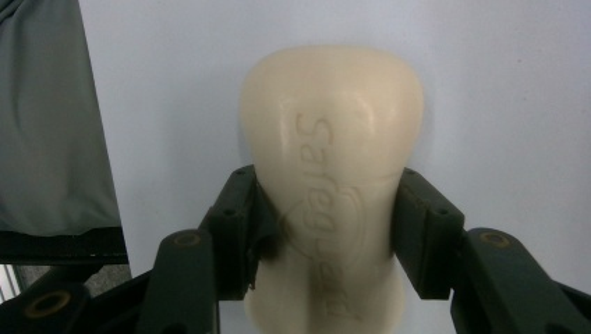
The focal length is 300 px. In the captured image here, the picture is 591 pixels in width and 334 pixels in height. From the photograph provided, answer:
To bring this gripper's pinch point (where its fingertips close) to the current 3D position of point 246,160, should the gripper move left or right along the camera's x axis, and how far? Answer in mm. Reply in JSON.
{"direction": "left", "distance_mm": 27}

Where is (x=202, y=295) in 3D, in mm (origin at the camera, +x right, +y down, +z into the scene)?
(-16, 23, 53)

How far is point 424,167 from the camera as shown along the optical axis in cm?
10.7

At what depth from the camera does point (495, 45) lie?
96 millimetres

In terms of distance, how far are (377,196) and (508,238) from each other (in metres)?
0.030

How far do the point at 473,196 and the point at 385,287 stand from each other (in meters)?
0.049

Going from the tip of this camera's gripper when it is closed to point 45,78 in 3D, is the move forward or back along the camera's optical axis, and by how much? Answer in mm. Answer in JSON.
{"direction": "forward", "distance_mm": 55}

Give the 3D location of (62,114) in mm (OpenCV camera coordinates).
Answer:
(-130, -29, 168)

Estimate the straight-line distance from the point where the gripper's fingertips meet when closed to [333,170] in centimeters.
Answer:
3.9

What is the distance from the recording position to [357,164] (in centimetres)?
7.4

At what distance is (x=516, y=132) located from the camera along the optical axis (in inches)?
4.02

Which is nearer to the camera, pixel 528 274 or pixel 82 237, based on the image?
pixel 528 274

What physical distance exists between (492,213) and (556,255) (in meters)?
0.031

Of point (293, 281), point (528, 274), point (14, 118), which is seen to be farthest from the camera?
point (14, 118)

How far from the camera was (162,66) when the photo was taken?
104 millimetres

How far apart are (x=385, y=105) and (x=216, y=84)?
60 millimetres

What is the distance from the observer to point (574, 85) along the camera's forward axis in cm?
9.7

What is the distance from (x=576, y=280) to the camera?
11.5 centimetres

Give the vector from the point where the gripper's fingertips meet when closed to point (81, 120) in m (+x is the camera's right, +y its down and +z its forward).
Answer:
(-0.128, -0.032, 0.055)

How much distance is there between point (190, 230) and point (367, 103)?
0.051m

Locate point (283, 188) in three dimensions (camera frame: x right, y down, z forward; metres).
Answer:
(-0.003, 0.006, 0.079)

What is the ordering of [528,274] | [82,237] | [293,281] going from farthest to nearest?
[82,237], [293,281], [528,274]

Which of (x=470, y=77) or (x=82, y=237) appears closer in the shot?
(x=470, y=77)

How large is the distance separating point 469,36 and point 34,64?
0.214 m

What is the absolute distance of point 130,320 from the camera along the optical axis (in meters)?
0.061

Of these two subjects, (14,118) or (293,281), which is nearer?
(293,281)

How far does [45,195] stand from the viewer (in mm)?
185
